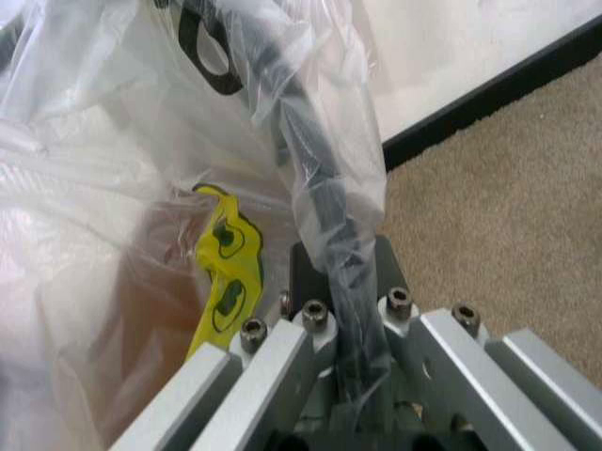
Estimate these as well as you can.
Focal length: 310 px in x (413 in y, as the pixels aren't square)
**Question:** Checking: how far is the point at [562, 411] from my camera right now?
**Answer:** around 6.0 centimeters

**Question:** Range to the point at [557, 212]?
**Answer:** around 40.4 centimeters

**Question:** Give me the range from the camera to the point at [535, 106].
**Answer:** around 47.6 centimeters

**Question:** I want the depth gap: how far behind the point at [567, 422] is the point at [371, 391]?
**Answer:** around 2.8 centimeters

**Question:** The point at [470, 347] closer than 3 centimeters to the lens? Return a boolean.
**Answer:** false

**Question:** Are the camera and the point at [430, 383] more than 20 centimeters apart? Return a boolean.
**Answer:** false

**Question:** Tell me how far it is between the point at [562, 411] and the point at [430, 383].
**Answer:** around 2.6 centimeters

